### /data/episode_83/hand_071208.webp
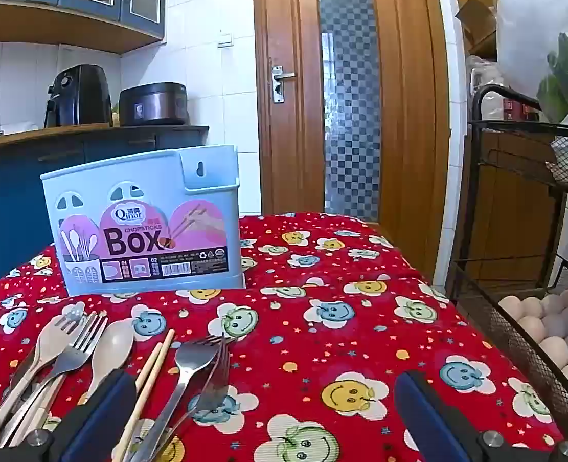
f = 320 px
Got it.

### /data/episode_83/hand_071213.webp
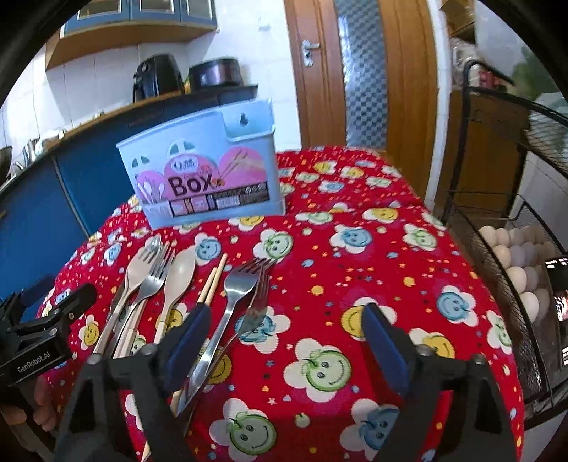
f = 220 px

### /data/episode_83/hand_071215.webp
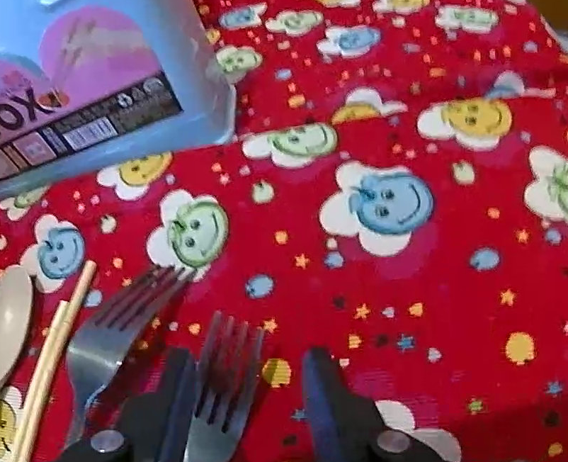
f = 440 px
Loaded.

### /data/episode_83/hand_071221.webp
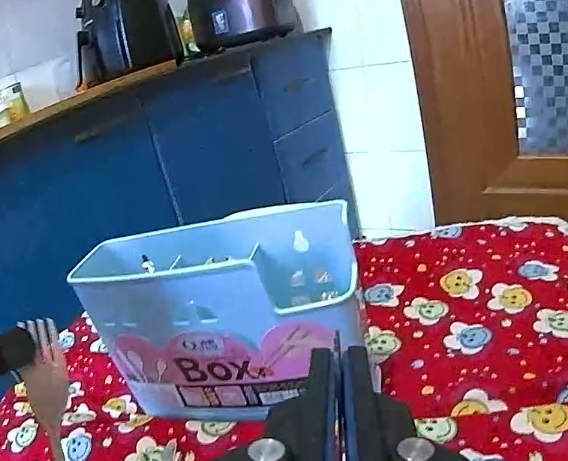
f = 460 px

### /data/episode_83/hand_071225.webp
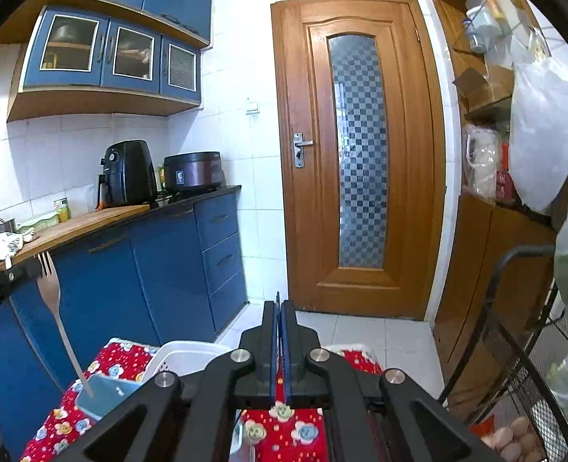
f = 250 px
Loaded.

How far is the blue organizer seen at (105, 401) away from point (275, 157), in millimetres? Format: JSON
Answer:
{"estimate_mm": 1272}
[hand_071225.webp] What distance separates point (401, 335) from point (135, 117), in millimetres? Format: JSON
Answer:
{"estimate_mm": 1993}
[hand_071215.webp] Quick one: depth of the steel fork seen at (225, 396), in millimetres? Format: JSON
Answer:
{"estimate_mm": 122}
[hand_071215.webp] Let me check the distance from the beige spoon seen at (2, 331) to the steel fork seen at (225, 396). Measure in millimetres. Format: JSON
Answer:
{"estimate_mm": 113}
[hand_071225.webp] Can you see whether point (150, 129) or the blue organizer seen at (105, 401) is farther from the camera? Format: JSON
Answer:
{"estimate": "point (150, 129)"}
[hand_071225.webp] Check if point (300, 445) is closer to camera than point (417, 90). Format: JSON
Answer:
{"estimate": true}
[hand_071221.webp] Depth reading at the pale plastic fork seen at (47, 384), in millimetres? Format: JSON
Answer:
{"estimate_mm": 210}
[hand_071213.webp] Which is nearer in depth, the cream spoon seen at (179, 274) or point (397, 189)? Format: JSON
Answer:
{"estimate": "cream spoon seen at (179, 274)"}
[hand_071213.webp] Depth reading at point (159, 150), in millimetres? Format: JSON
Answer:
{"estimate_mm": 191}
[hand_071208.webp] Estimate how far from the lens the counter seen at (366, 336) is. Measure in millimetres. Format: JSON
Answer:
{"estimate_mm": 202}
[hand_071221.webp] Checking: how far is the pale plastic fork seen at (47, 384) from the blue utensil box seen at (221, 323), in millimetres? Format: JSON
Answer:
{"estimate_mm": 109}
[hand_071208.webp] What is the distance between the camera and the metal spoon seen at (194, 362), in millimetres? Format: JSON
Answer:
{"estimate_mm": 165}
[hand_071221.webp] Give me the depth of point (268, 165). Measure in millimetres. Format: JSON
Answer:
{"estimate_mm": 1220}
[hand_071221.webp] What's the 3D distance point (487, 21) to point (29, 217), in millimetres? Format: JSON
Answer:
{"estimate_mm": 1212}
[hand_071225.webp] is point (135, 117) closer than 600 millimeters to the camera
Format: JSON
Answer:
{"estimate": false}
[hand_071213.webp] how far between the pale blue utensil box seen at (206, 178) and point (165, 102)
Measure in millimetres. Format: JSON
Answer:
{"estimate_mm": 732}
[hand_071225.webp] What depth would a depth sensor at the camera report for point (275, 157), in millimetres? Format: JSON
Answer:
{"estimate_mm": 1289}
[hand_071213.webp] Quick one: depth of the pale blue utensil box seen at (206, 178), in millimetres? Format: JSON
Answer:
{"estimate_mm": 216}
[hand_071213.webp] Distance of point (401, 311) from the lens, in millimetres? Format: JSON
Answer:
{"estimate_mm": 133}
